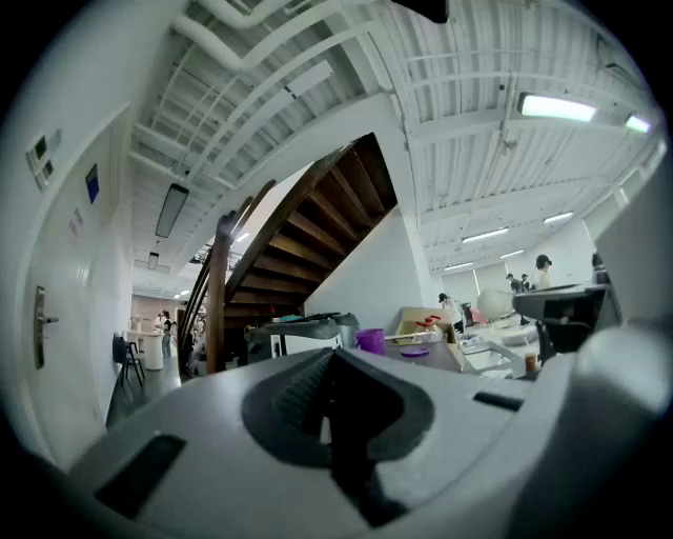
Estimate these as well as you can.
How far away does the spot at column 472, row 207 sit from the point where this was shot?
approximately 6.8 feet
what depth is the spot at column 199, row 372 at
approximately 4.3 feet
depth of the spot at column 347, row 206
approximately 5.4 feet
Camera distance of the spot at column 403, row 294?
approximately 6.2 feet
